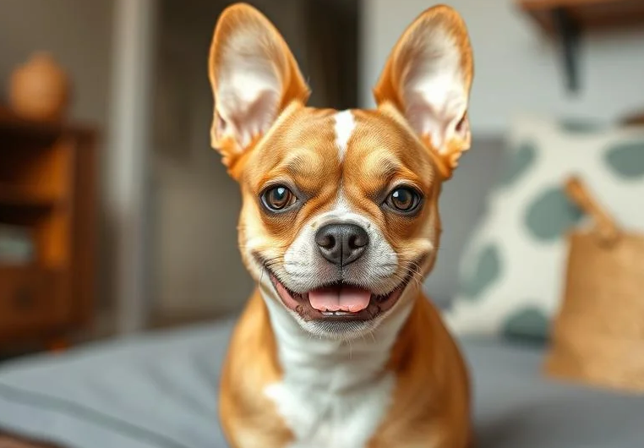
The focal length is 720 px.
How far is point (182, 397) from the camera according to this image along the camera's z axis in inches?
36.2

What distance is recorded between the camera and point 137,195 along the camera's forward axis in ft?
11.3

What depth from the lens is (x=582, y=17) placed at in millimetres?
2179

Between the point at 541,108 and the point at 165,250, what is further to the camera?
the point at 165,250

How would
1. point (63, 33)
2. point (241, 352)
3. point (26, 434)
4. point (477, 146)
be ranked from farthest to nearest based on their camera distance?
point (63, 33), point (477, 146), point (26, 434), point (241, 352)

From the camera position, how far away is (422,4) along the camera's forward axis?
2.62 m

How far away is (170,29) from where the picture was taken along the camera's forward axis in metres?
4.53

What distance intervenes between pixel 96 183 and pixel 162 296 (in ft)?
5.89

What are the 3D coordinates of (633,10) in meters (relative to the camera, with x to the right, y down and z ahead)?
(0.92, -0.63, 2.13)

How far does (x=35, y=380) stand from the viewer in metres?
0.94

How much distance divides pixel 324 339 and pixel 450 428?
13 centimetres

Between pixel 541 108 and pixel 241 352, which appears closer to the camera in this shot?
pixel 241 352

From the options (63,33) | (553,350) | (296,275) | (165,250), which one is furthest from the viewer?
(165,250)

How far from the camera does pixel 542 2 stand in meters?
1.94

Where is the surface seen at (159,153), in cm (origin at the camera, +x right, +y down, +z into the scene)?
(-102, -44, 451)

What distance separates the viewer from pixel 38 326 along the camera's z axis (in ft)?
8.06

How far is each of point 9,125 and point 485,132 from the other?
154 centimetres

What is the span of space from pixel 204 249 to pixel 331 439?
4529mm

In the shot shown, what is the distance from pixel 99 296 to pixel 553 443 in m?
2.93

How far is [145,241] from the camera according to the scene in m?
3.46

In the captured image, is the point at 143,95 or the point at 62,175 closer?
the point at 62,175

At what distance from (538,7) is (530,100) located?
486 mm

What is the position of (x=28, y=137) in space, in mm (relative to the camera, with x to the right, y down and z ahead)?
(-1079, -318, 2630)
